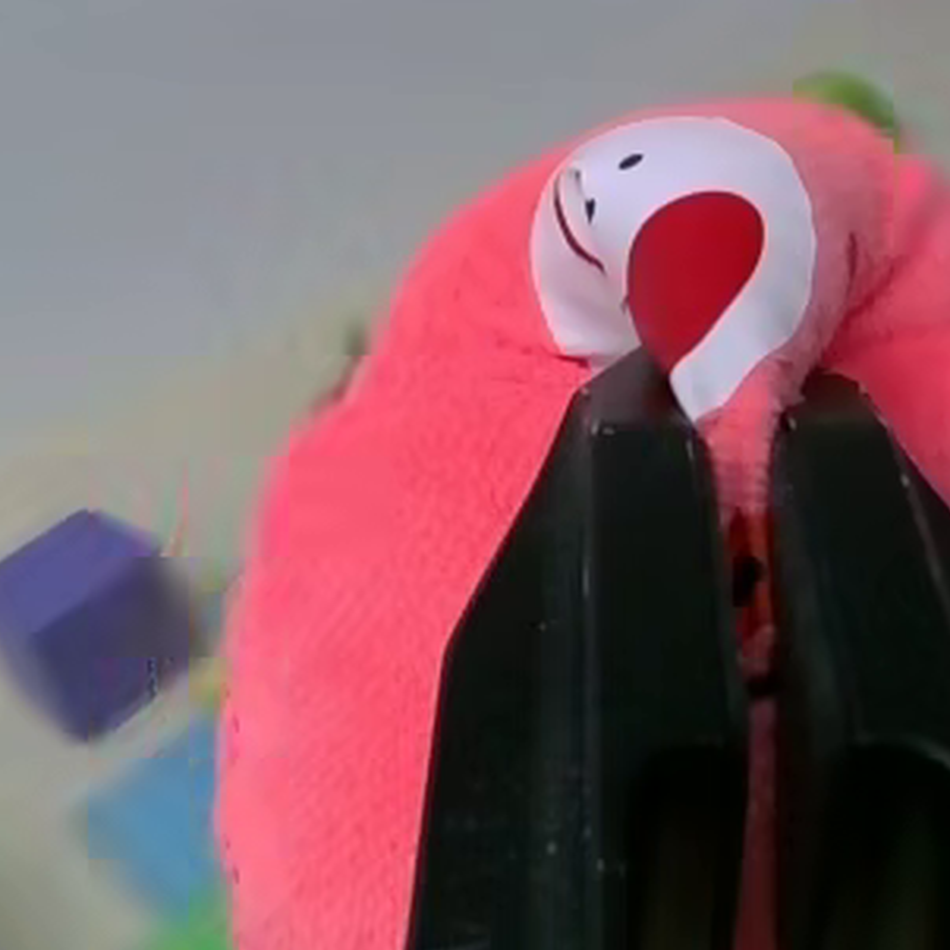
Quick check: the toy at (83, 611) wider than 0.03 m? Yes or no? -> Yes
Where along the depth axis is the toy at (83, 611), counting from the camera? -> Maybe 36.5 cm.
